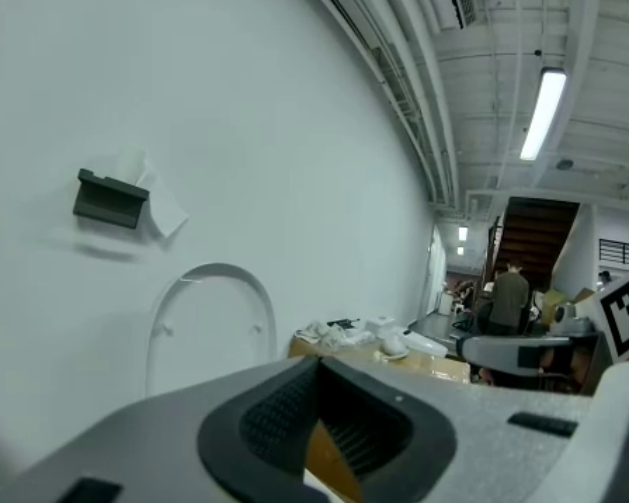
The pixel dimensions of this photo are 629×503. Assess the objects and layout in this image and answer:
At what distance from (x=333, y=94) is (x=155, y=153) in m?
1.02

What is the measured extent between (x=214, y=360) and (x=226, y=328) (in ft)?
0.31

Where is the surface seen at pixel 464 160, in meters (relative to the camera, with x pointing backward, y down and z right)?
(-2.580, -1.336, 2.177)

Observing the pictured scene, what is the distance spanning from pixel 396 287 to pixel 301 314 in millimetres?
1597

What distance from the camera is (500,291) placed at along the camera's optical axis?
199.5cm

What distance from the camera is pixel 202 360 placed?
1.550 ft

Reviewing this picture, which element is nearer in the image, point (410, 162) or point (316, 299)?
point (316, 299)

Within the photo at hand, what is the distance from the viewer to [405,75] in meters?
1.37

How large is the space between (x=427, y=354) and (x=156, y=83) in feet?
5.52

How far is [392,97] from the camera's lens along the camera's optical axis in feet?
4.92

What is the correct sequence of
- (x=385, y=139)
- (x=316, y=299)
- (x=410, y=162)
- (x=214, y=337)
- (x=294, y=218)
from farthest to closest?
(x=410, y=162), (x=385, y=139), (x=316, y=299), (x=294, y=218), (x=214, y=337)

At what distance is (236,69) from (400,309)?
2.81 m

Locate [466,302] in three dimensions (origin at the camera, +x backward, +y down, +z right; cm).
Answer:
(-444.5, 125.2, 373.1)

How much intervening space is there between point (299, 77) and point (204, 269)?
970 millimetres

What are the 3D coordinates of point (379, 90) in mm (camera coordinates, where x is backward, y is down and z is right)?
(-1558, -1415, 566)

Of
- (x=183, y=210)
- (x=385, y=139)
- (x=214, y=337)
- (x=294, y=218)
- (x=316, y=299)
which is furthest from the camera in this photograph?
(x=385, y=139)

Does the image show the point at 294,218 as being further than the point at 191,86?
Yes

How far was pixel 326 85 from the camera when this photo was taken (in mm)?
1005

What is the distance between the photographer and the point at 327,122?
1.05 m

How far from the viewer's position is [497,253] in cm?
354.9

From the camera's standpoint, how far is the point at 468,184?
2.95m

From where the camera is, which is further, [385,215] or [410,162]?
[410,162]

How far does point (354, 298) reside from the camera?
59.44 inches
